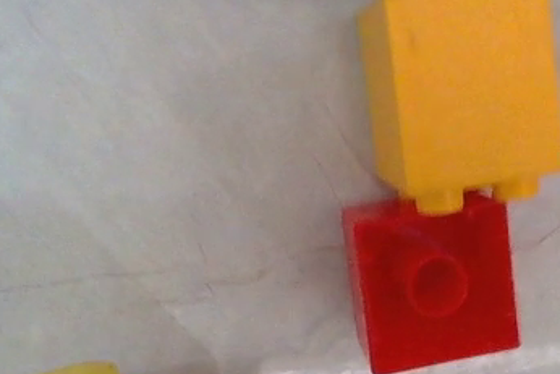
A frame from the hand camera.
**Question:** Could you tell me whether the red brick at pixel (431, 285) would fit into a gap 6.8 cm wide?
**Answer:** Yes

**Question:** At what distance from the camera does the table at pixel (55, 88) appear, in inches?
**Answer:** 5.3 in

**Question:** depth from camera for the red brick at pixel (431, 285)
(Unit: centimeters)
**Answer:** 13.1 cm

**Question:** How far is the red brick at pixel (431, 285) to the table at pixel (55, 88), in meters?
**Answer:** 0.089 m

